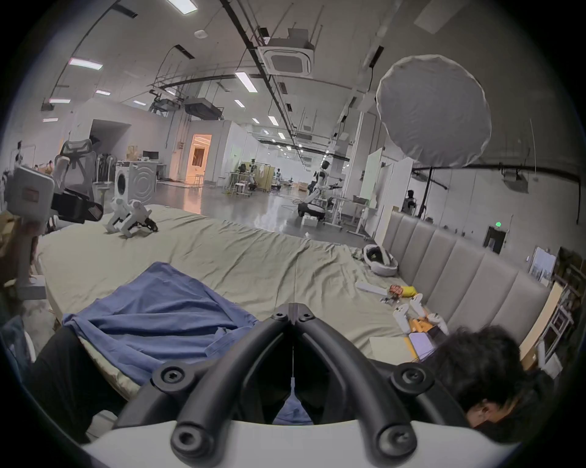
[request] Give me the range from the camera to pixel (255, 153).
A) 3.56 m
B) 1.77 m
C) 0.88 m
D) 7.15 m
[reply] D)
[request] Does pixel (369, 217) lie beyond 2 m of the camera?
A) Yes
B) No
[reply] A)
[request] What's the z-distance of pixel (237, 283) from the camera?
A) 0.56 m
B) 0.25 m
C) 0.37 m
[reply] A)
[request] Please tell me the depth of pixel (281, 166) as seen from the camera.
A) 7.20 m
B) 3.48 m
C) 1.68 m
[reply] A)
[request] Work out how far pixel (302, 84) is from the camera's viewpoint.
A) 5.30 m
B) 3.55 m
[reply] A)
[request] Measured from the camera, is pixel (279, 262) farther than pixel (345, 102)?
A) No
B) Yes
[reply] A)
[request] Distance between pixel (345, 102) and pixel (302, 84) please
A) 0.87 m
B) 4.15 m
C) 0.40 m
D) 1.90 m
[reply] D)
